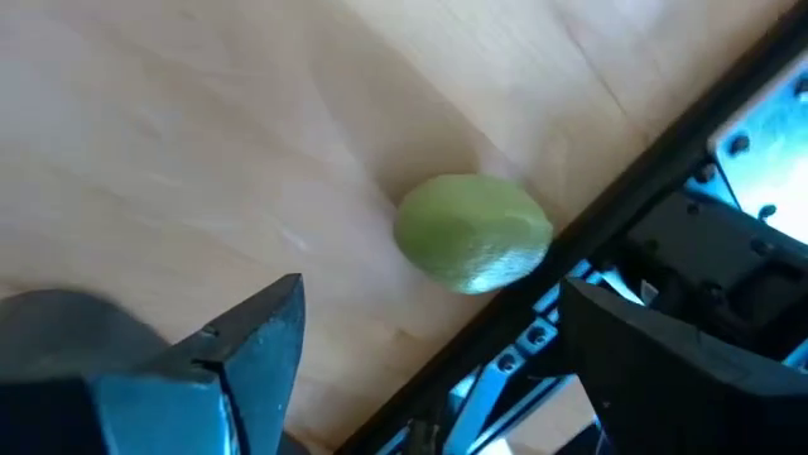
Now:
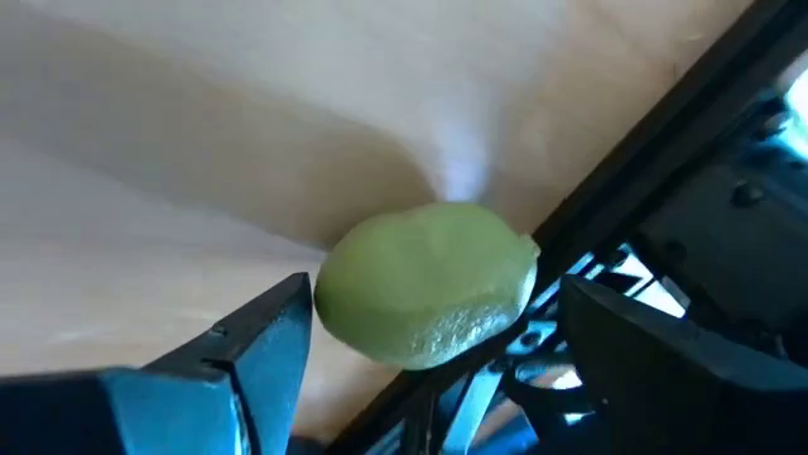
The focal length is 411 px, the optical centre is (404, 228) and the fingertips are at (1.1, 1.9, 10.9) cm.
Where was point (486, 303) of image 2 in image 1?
[521, 237]
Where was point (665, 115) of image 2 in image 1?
[642, 166]
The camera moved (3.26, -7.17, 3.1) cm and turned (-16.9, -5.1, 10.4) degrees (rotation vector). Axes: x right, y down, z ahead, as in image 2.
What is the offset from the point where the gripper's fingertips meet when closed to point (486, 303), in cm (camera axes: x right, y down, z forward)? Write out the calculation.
Match in image 1: (521, 237)
Lens distortion: small
With the camera's turn undone = (521, 237) rotated by (16.9, 5.1, -10.4) degrees = (556, 85)
Parallax in y = 85 - 303 = -218 px
Pixels from centre = 85 - 228 = -143 px
Depth = (focal length * move down - pixels from centre * move ahead) / parallax = (411 * (-7.17) - (-143) * 3.1) / (-218) = (-2946.87 - (-443.3)) / (-218) = -2503.57 / (-218) = 11.5 cm
Right of the camera = (x - centre x) * depth / focal length = (486 - 404) * 11.5 / 411 = 2.3 cm
Down from the camera = (y - centre y) * depth / focal length = (303 - 228) * 11.5 / 411 = 2.1 cm
From the fingertips = (right, down, depth) - fingertips = (2.3, 2.1, 11.5) - (1.1, 1.9, 10.9) = (1.2, 0.2, 0.6) cm
Is that point where the fingertips would close? yes
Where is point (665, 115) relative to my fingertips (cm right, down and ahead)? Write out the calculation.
Match in image 1: (642, 166)
Lens distortion: small
With the camera's turn undone = (642, 166) rotated by (16.9, 5.1, -10.4) degrees = (696, -32)
Parallax in y = -32 - 115 = -147 px
Pixels from centre = -32 - 228 = -260 px
Depth = (focal length * move down - pixels from centre * move ahead) / parallax = (411 * (-7.17) - (-260) * 3.1) / (-147) = (-2946.87 - (-806)) / (-147) = -2140.87 / (-147) = 14.6 cm
Right of the camera ~ 9.4 cm
Down from the camera ~ -4.1 cm
From the fingertips = (right, down, depth) - fingertips = (9.4, -4.1, 14.6) - (1.1, 1.9, 10.9) = (8.3, -6.0, 3.7) cm
Is that point where the fingertips would close? no
